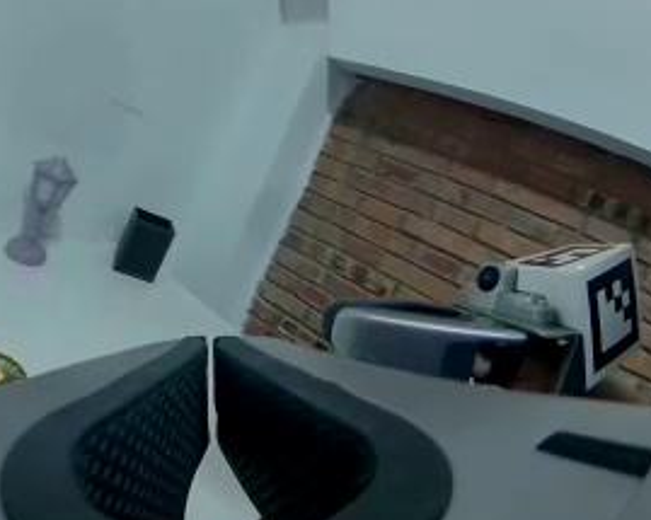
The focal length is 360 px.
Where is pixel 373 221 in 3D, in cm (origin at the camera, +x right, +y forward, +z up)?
(13.0, 101.4, 10.0)

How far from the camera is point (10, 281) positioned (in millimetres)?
408

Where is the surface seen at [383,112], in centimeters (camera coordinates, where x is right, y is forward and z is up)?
(17.7, 99.4, 39.9)

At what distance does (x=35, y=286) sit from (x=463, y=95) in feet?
3.164

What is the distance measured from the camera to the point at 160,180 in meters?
0.756

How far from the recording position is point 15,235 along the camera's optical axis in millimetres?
500

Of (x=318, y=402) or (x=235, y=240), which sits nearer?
(x=318, y=402)

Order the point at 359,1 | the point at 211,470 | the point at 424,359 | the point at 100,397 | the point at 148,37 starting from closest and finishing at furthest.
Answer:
1. the point at 100,397
2. the point at 424,359
3. the point at 211,470
4. the point at 148,37
5. the point at 359,1

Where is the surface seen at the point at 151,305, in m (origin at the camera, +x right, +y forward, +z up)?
(-0.298, 0.608, -0.093)

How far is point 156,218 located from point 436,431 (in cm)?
72.6

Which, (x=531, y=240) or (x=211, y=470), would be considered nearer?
(x=211, y=470)

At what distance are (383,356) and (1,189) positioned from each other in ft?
2.042

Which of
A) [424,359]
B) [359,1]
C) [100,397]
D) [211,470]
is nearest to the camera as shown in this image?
[100,397]

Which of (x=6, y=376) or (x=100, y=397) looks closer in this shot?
(x=100, y=397)

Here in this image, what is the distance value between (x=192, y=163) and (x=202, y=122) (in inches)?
4.18

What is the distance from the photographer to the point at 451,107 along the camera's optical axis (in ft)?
3.081

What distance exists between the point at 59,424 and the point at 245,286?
3.412 ft

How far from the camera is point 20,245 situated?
1.506ft

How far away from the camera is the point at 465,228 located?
0.947 meters

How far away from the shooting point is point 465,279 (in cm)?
95.0

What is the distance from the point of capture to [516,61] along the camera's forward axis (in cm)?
76.2

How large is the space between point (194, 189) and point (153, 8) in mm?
466

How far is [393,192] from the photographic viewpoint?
3.262 feet
